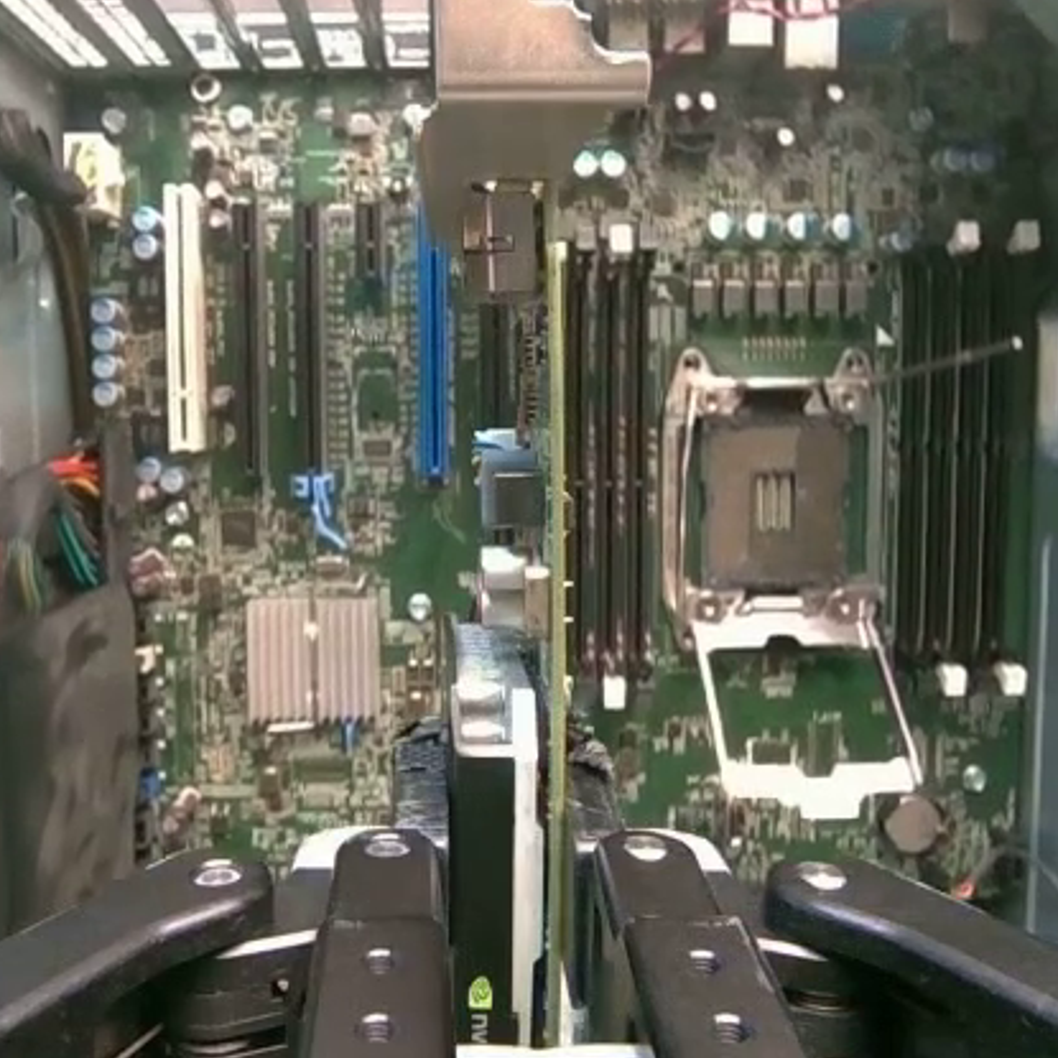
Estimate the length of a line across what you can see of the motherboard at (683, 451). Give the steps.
True size ≈ 30.4 cm
Opposite edges: (136, 451), (1026, 451)
Size in pixels = 1026 − 136 = 890 px
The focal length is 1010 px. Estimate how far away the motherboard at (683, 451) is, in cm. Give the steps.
Distance from the camera = focal length × true size / size in pixels = 1010 × 30.4 / 890 = 34.5 cm
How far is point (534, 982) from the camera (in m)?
0.126
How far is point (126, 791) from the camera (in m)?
0.314
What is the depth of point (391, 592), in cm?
34.4
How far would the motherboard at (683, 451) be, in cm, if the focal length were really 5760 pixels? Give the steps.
Distance from the camera = focal length × true size / size in pixels = 5760 × 30.4 / 890 = 196.7 cm
